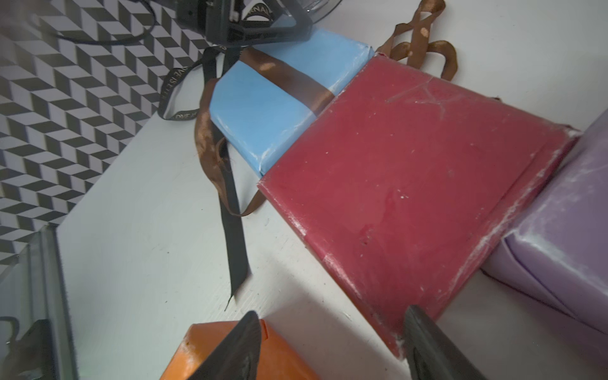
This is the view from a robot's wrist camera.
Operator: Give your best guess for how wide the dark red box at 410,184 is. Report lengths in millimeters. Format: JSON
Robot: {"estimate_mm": 133}
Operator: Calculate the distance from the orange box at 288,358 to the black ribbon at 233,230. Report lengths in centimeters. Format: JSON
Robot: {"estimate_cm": 14.1}
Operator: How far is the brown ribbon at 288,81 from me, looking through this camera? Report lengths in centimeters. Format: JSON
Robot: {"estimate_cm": 18.8}
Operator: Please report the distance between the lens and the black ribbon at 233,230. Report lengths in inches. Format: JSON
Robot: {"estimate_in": 9.9}
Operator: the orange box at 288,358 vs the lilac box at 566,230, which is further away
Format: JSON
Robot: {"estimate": "orange box"}
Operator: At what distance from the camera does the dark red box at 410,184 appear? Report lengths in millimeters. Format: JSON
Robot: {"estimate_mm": 123}
